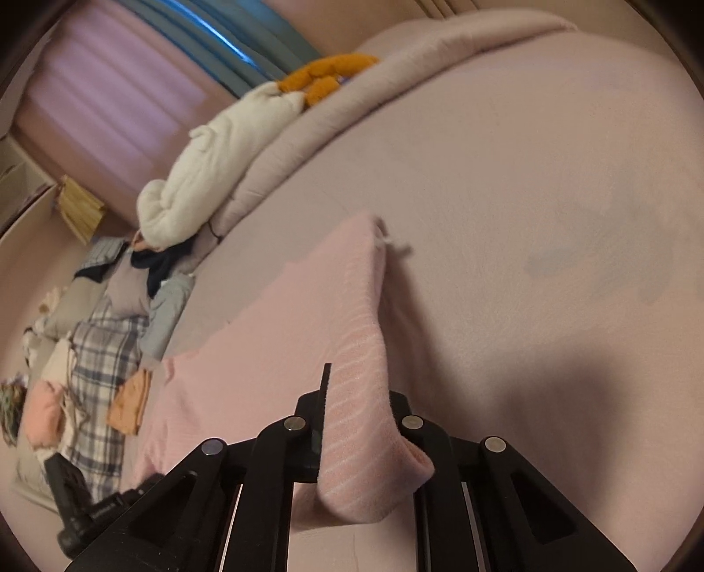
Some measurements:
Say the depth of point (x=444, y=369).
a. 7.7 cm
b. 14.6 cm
b.
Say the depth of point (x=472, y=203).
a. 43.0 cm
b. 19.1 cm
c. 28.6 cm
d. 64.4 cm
b.
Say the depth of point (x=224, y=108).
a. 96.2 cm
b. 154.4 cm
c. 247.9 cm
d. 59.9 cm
a.
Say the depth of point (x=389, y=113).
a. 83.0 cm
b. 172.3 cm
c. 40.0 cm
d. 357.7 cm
c.
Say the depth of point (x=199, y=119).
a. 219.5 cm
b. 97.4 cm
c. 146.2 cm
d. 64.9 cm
b.
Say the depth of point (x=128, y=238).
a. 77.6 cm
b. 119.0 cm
b.
